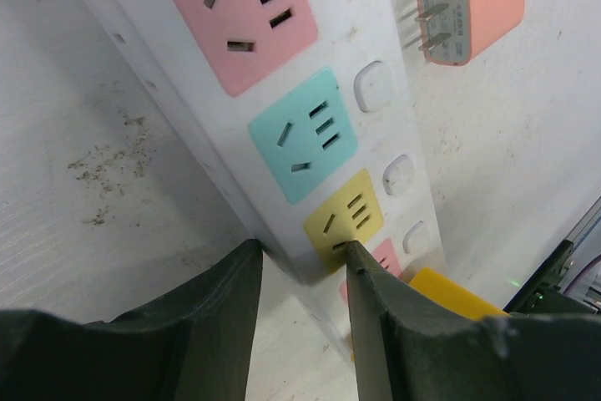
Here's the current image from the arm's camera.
What is the position of the teal outlet relative to the gripper's fingertip point, as x, y, z in m with camera axes x right, y down, z forward?
(0.001, -0.039, -0.036)

